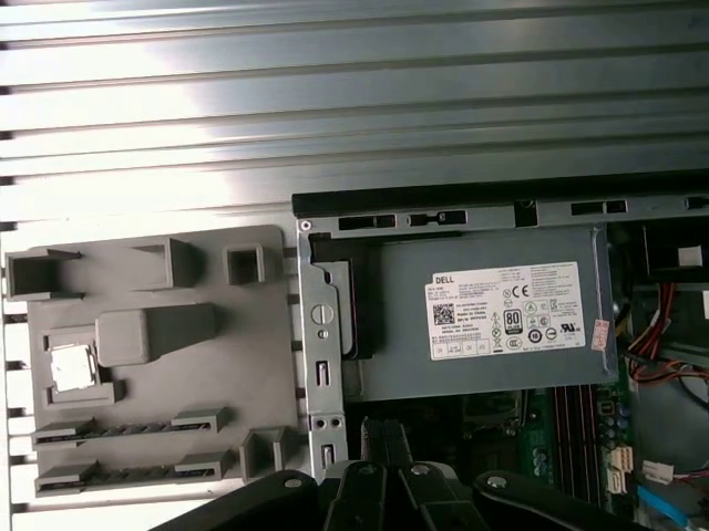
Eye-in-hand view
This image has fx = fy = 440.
I need the width of the grey sheet-metal power-supply box. (Unit: centimeters) -> 7.8
Checking: how far is the grey sheet-metal power-supply box from my camera right now? (Unit: centimeters) -> 21.4
So how long's the grey sheet-metal power-supply box? (Unit: centimeters) -> 11.3
